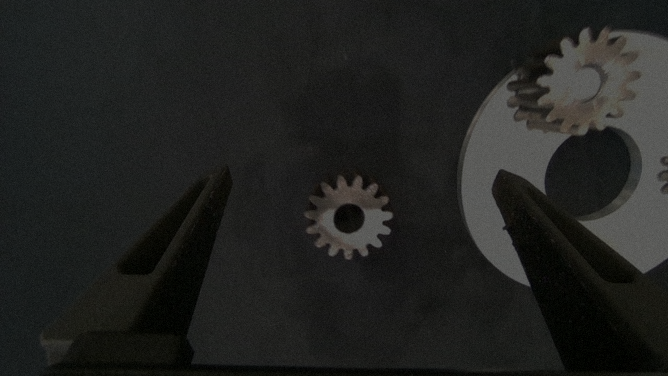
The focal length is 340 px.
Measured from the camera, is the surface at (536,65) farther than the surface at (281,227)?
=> No
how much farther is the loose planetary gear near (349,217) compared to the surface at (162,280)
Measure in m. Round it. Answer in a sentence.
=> In this image, the loose planetary gear near (349,217) is behind the surface at (162,280) by roughly 0.11 metres.
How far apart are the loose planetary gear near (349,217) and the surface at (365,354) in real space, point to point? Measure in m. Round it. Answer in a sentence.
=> Measured point to point, the loose planetary gear near (349,217) and the surface at (365,354) are 0.09 metres apart.
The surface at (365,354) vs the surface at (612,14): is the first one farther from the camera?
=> Yes
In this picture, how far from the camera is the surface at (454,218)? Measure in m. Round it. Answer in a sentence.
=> The surface at (454,218) appears at a camera distance of 0.19 metres.
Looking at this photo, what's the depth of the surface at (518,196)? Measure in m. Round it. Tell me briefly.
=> The surface at (518,196) sits 0.11 metres from the camera.
